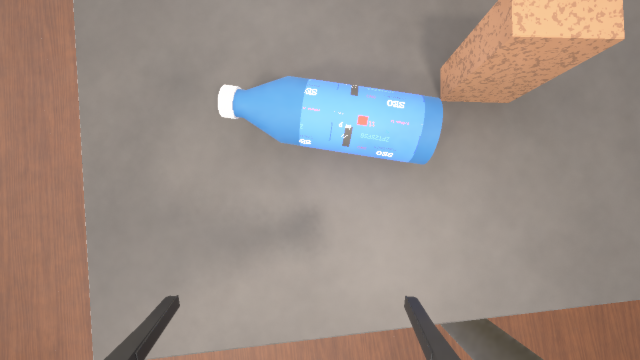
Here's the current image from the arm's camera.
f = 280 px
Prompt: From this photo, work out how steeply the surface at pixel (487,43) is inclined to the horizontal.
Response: 90 deg

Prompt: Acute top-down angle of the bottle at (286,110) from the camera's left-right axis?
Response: 9 deg

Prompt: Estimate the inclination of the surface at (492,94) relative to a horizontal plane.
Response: 90 deg

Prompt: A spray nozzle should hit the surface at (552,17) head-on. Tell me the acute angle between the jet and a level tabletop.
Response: 90 deg

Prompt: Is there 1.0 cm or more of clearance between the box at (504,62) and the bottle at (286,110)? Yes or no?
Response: yes

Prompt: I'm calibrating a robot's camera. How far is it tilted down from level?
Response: 85 deg

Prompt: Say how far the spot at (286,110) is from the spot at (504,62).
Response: 17.2 cm

